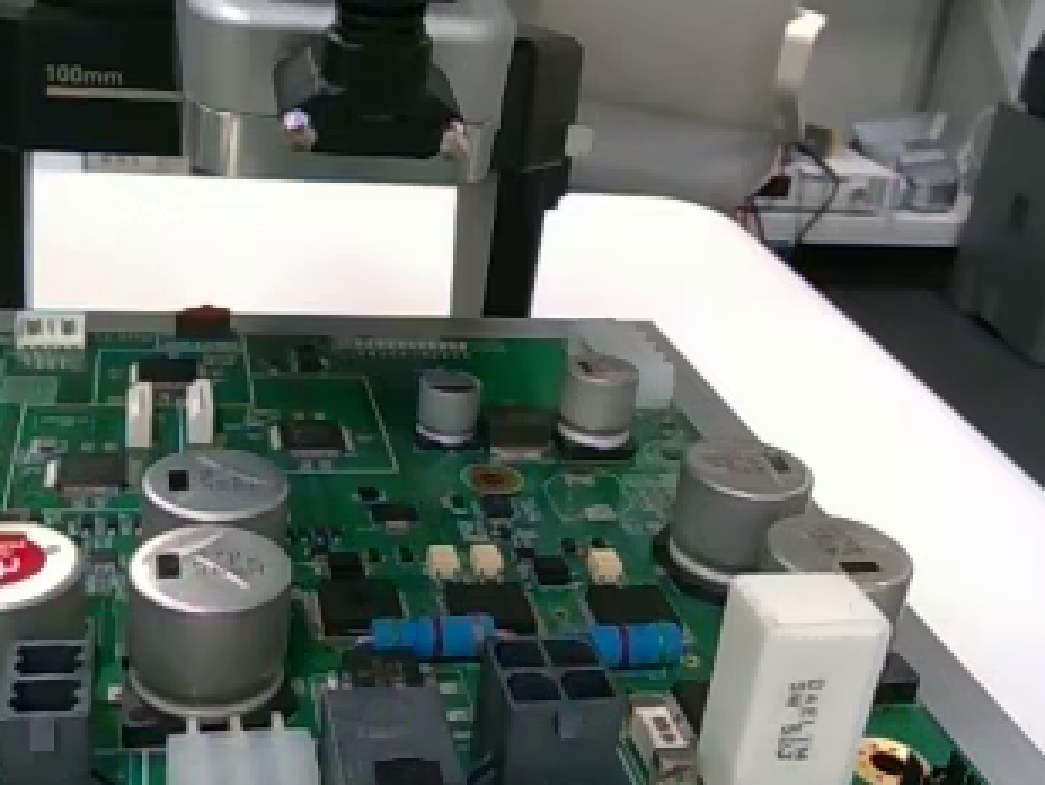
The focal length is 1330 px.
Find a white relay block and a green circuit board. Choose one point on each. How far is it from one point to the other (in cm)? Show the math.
White relay block: at (796, 681), depth: about 13.3 cm
Green circuit board: at (373, 394), depth: about 23.1 cm
Gap in the image plane: about 5.6 cm
Depth gap = 23.1 - 13.3 = 9.8 cm
Straight-line distance = sqrt(gap in the image plane^2 + depth gap^2) = sqrt(5.6^2 + 9.8^2) = 11.3 cm
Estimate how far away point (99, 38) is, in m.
0.216
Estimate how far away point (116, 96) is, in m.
0.219
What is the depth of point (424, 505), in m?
0.196
